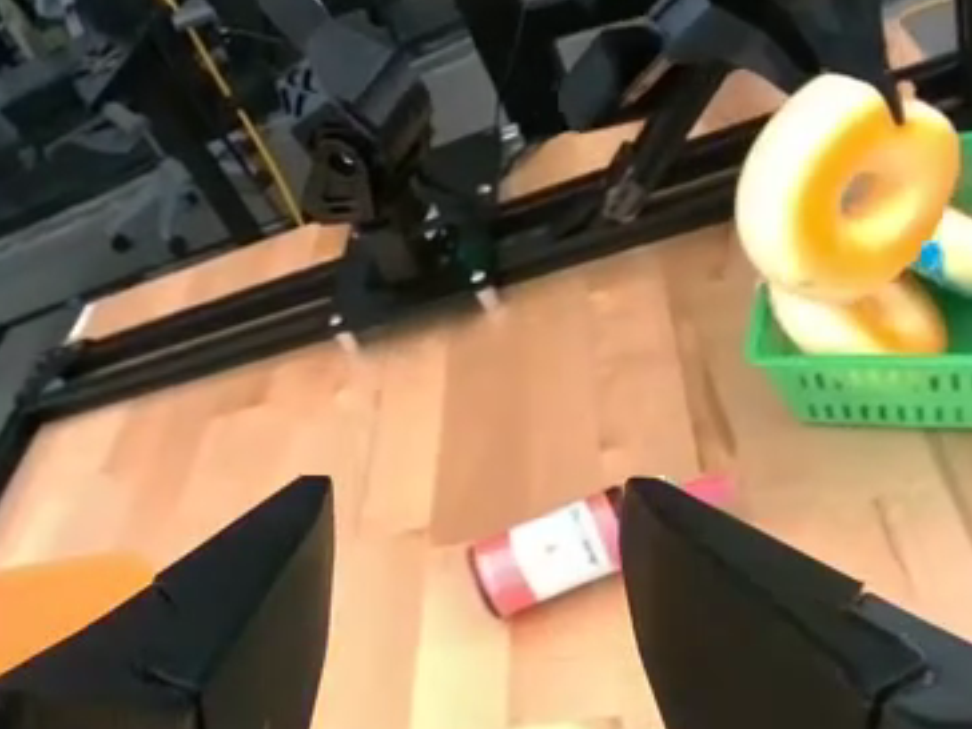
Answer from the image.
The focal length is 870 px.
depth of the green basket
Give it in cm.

I'd estimate 34.7 cm.

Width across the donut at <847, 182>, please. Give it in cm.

7.4 cm wide.

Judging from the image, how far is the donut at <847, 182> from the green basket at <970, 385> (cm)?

~11.8 cm

